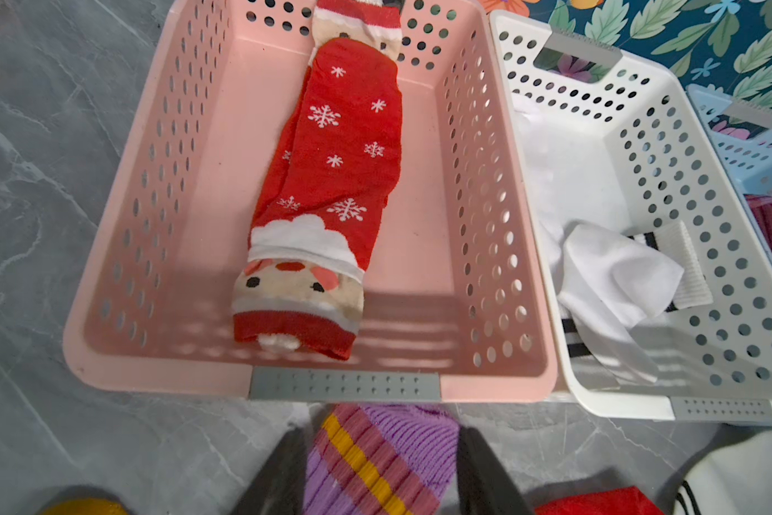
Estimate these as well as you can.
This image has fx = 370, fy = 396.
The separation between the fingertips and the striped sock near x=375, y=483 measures 137 millimetres.
